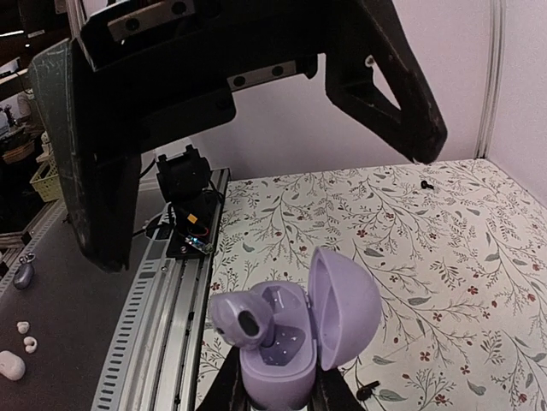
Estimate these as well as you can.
1. Which is farther away in this picture, the charging case located at column 343, row 312 or the surface at column 507, row 286?
the surface at column 507, row 286
2. Give an estimate of the distance between the charging case located at column 343, row 312 and the metal rail located at column 162, row 291. (Unit: inches) Roughly is fine.
~16 inches
3. Under 7 inches from the camera, the metal rail located at column 162, row 291?
no
4. How far away from the viewer does the surface at column 303, row 207 sit? (Unit: inches) Roughly is fine.
~22 inches
5. Which is further into the scene, the surface at column 485, row 155 or the surface at column 120, row 223?
the surface at column 485, row 155
